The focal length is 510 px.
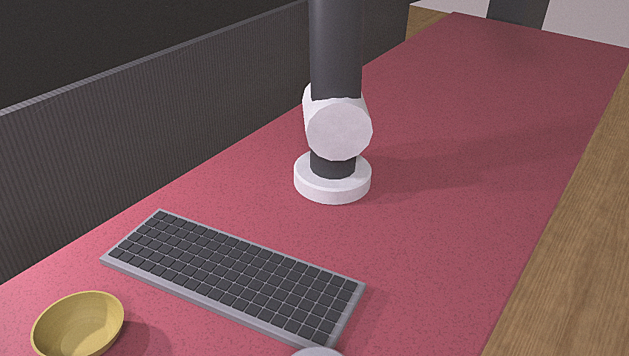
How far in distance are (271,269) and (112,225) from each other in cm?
27.9

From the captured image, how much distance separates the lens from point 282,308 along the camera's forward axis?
25.62 inches

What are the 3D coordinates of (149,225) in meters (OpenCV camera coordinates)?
(-0.253, 0.073, 0.777)

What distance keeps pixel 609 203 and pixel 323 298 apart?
2.180 meters

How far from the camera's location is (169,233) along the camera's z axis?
765mm

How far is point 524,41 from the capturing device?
1536mm

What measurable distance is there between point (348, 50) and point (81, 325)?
20.11 inches

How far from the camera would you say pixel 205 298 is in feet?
2.180

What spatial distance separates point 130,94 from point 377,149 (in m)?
0.490

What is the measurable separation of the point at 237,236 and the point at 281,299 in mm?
143

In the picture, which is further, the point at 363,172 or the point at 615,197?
the point at 615,197

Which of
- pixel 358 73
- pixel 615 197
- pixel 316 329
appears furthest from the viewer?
pixel 615 197

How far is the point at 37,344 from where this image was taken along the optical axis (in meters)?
0.584

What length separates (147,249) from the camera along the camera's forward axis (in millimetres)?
732

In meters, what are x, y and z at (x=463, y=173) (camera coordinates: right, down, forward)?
(0.277, -0.008, 0.943)

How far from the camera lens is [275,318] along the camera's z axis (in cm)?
63.7

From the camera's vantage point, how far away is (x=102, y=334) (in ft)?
2.052

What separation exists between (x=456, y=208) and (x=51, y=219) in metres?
0.723

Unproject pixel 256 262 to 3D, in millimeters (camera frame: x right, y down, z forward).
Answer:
(-82, 120, 716)

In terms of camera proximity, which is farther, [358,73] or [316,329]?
[358,73]

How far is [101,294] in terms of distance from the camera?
0.639m

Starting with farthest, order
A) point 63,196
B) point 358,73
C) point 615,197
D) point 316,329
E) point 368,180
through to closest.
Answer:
1. point 615,197
2. point 63,196
3. point 368,180
4. point 358,73
5. point 316,329
